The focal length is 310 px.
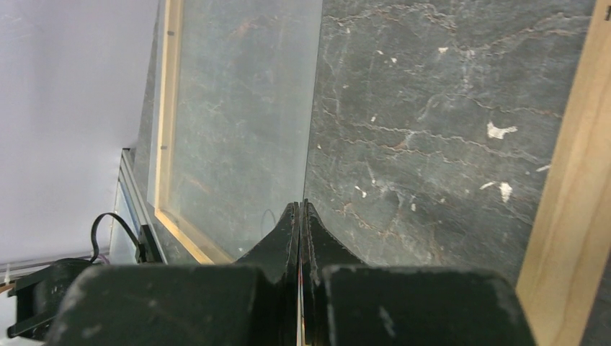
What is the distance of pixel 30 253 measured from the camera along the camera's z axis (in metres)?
0.653

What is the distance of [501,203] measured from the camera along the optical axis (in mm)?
129

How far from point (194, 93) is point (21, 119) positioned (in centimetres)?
37.3

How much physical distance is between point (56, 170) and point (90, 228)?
170 millimetres

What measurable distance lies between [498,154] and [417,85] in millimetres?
51

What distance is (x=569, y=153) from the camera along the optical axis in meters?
0.101

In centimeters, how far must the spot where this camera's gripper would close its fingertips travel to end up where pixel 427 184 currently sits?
6.3

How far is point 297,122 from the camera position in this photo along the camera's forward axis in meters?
0.225

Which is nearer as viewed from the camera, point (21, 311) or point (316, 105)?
point (316, 105)

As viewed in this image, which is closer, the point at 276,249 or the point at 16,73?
the point at 276,249

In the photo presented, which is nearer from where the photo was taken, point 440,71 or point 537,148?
point 537,148

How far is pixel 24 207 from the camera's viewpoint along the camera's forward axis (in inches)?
23.37

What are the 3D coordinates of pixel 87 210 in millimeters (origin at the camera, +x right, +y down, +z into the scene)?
(-469, 80, 670)

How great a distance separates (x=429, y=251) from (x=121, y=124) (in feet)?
2.071

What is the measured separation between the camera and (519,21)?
0.123m

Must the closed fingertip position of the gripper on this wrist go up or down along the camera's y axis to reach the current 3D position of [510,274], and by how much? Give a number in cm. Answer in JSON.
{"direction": "down", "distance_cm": 2.5}

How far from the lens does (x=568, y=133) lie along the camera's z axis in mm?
104

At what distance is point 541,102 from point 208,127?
0.951 feet

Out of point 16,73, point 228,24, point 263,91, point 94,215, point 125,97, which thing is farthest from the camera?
point 94,215

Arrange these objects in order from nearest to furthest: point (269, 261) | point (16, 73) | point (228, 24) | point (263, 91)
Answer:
1. point (269, 261)
2. point (263, 91)
3. point (228, 24)
4. point (16, 73)

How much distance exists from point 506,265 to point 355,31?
0.144m

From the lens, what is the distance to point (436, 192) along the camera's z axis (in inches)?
5.87

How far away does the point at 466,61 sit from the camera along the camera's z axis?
0.452 ft

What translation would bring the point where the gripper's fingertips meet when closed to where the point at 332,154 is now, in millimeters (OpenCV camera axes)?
(20, -29, 50)

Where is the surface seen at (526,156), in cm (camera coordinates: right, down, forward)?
(8.8, -0.7, 12.2)

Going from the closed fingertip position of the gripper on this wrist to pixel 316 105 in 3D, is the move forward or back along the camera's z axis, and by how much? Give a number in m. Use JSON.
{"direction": "forward", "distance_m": 0.060}

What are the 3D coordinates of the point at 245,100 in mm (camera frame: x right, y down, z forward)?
(-52, -66, 277)
